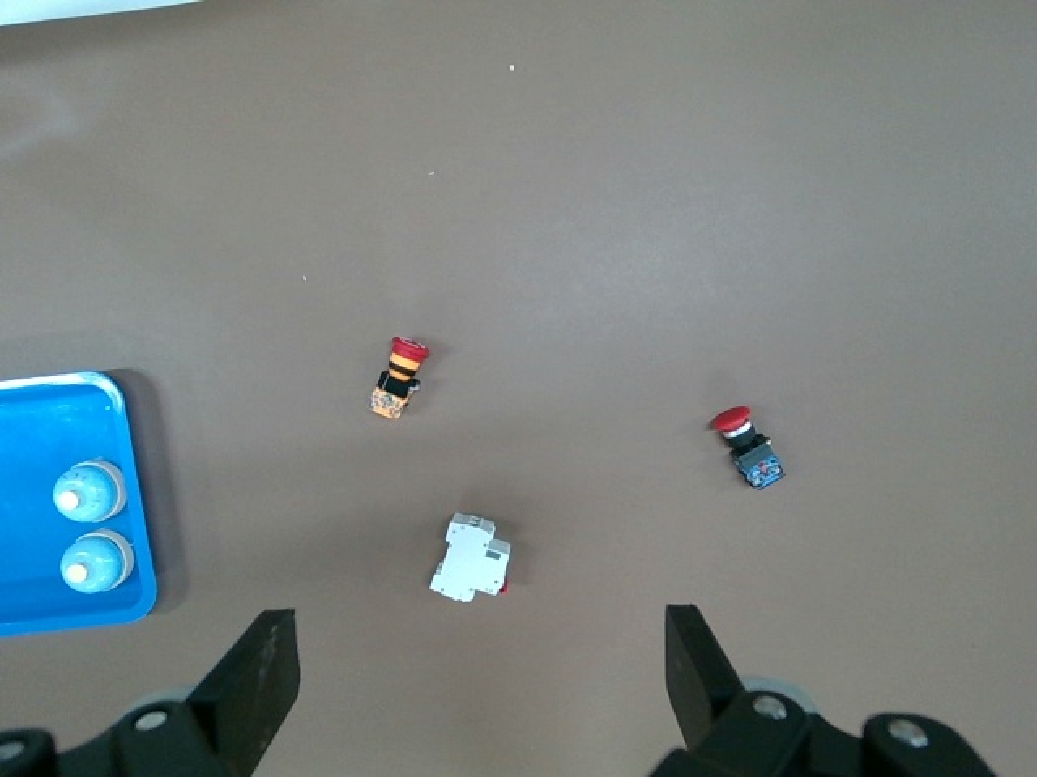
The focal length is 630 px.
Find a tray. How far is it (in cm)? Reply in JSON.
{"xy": [62, 421], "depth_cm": 65.5}
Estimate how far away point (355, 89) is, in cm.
61.5
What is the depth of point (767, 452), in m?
0.607
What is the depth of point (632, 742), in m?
0.669
